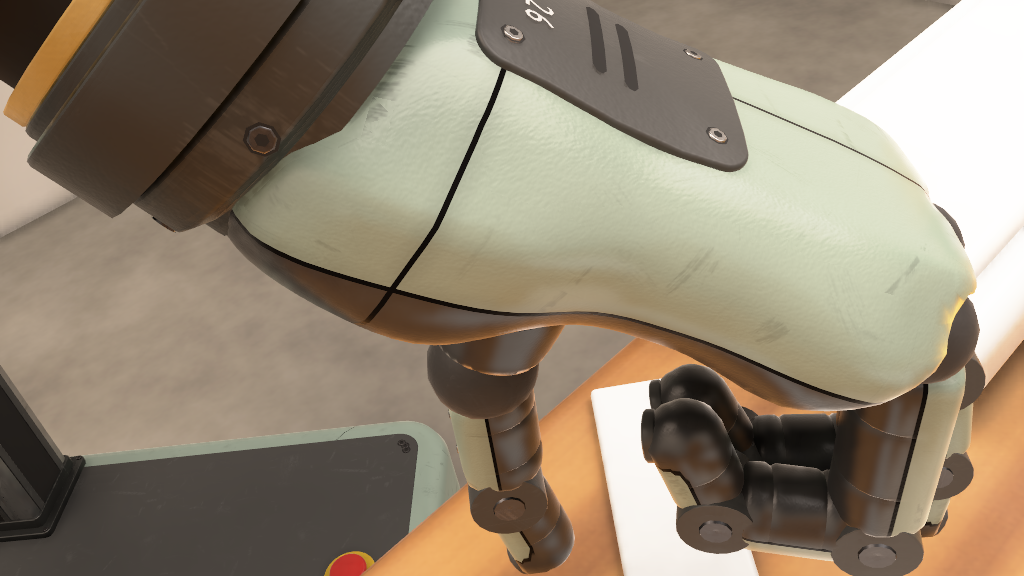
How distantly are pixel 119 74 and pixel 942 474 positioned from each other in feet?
0.58

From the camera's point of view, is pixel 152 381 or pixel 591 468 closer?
pixel 591 468

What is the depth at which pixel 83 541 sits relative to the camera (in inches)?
36.98

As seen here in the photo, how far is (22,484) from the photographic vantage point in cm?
93.1

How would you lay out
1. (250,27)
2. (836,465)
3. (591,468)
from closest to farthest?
(250,27) < (836,465) < (591,468)

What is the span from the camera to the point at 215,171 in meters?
0.11

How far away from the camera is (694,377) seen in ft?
0.58

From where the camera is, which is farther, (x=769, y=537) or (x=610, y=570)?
(x=610, y=570)

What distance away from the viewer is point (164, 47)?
0.10 m

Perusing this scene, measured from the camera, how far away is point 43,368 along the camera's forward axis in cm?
159.3

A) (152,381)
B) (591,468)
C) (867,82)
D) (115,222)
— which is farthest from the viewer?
(115,222)

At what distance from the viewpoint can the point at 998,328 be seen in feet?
0.90

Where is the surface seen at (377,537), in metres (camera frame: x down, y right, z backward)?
(0.231, -0.125, -0.884)

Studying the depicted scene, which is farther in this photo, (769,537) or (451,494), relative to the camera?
(451,494)

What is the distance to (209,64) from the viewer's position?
9.8 cm

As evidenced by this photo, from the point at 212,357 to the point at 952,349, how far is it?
4.966 feet

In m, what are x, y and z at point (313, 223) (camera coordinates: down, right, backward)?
(-0.008, -0.023, -0.112)

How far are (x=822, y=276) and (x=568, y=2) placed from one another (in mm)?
52

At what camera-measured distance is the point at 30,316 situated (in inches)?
67.60

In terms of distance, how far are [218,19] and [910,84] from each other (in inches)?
12.89

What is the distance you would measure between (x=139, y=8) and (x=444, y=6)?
40 millimetres

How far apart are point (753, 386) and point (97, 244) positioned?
1.94 meters

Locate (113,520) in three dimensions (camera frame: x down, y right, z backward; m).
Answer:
(0.233, -0.399, -0.954)
